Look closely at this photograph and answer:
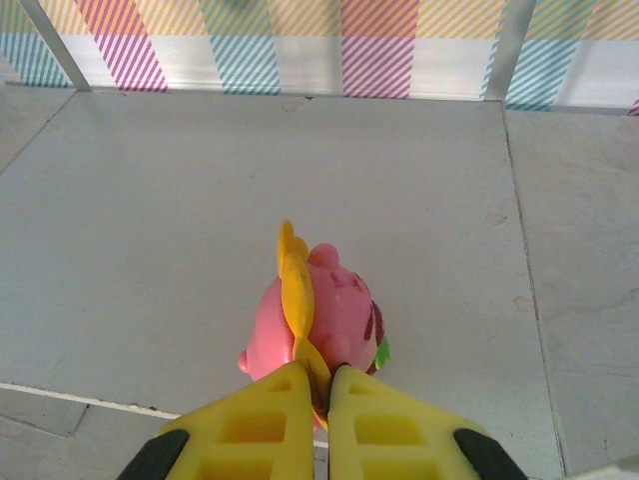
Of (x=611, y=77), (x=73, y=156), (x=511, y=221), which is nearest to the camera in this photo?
(x=511, y=221)

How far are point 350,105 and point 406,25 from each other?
0.903ft

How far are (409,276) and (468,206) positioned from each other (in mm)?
50

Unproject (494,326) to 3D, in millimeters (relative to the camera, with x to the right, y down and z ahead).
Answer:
(69, 32, 149)

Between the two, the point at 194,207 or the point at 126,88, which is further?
the point at 126,88

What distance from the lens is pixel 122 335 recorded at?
0.527 feet

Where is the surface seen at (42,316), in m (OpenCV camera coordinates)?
(-0.119, 0.033, 0.170)

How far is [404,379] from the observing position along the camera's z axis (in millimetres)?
140

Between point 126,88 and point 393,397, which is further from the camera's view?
point 126,88

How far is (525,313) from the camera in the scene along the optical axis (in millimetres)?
151

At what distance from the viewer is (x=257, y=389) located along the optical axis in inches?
3.05

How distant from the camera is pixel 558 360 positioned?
0.297m

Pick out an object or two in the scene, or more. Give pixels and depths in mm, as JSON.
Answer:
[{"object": "round pink toy", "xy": [333, 311], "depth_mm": 99}]

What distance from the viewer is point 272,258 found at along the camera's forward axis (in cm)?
17.8

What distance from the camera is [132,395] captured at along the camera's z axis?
14.6 centimetres

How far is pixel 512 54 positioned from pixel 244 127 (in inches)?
6.21

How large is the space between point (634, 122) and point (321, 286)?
0.529 m

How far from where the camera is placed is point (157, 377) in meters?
0.149
